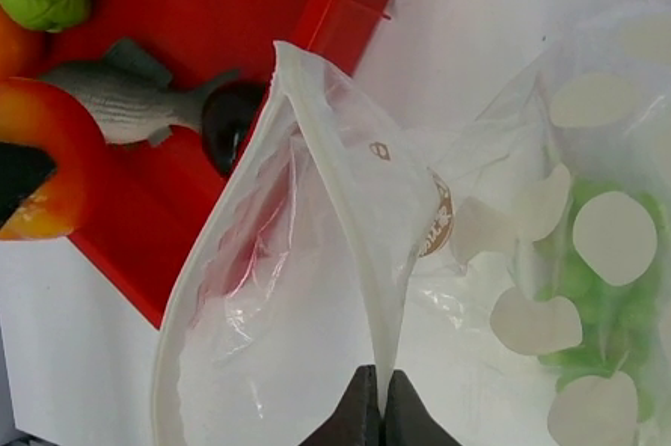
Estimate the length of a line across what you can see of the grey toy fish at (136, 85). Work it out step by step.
True size ≈ 6.8 cm
Edges: (119, 143), (146, 52)
Size in pixels = √((146 - 119)² + (143 - 52)²) = 95 px
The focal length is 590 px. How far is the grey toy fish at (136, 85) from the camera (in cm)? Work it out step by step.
Distance from the camera = focal length · true size / size in pixels = 590 · 6.8 / 95 = 42.2 cm
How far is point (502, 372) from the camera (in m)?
0.356
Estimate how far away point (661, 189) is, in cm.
29.6
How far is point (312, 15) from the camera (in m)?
0.286
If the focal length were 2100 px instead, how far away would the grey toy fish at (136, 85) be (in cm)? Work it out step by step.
Distance from the camera = focal length · true size / size in pixels = 2100 · 6.8 / 95 = 150.3 cm
